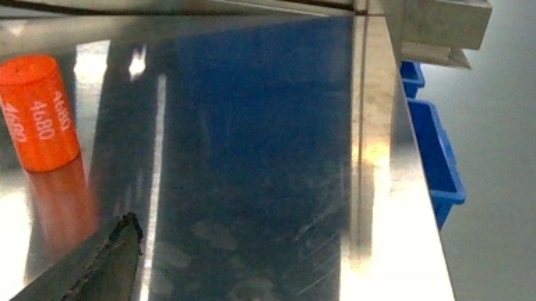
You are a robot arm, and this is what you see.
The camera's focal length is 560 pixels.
gripper has to go right for the capacitor? Answer in JSON. Answer: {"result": false}
